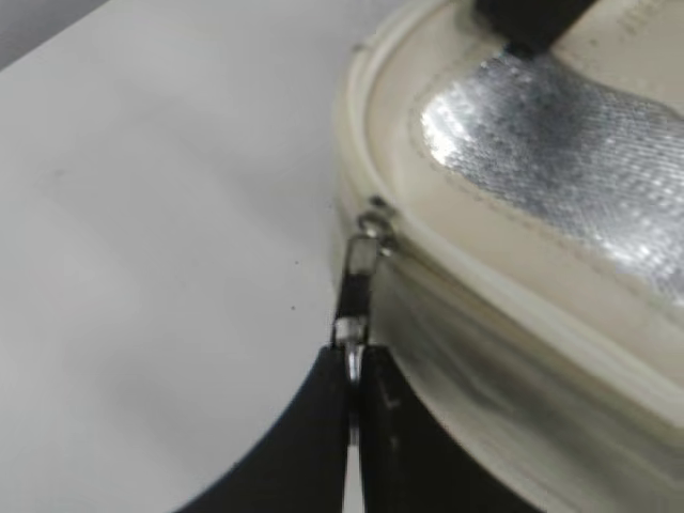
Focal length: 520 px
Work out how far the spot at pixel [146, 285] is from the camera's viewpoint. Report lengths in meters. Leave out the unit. 0.247
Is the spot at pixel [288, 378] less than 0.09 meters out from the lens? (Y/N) N
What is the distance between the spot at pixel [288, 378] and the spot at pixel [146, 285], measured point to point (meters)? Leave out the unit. 0.081
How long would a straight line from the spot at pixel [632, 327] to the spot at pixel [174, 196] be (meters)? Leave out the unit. 0.228
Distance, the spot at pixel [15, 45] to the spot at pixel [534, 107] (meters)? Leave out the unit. 0.354
